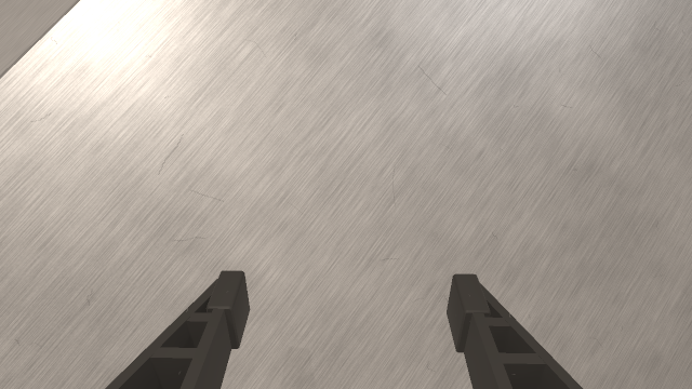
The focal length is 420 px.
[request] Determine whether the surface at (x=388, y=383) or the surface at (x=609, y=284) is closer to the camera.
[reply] surface at (x=388, y=383)
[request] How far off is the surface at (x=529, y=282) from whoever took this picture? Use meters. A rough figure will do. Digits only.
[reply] 0.23
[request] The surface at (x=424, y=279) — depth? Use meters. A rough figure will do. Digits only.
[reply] 0.22
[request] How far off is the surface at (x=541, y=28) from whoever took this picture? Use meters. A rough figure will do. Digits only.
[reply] 0.24
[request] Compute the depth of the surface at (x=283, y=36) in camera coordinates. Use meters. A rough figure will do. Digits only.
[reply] 0.20
